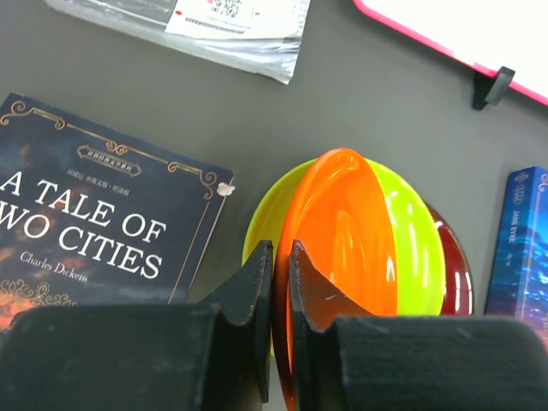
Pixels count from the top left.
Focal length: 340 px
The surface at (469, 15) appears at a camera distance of 11.0 inches.
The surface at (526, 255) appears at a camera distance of 10.3 inches.
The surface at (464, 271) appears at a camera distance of 10.0 inches.
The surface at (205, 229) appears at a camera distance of 7.9 inches.
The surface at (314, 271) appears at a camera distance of 4.2 inches.
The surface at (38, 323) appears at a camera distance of 1.3 inches.
